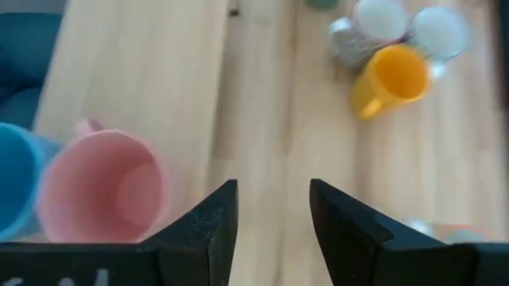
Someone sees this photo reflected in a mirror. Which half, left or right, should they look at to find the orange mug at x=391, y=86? Left.
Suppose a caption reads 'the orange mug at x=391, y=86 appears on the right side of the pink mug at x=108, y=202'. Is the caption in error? No.
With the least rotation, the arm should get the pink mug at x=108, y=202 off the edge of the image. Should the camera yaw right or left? Right.
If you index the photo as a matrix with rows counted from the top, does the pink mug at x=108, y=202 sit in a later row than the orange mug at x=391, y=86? Yes.
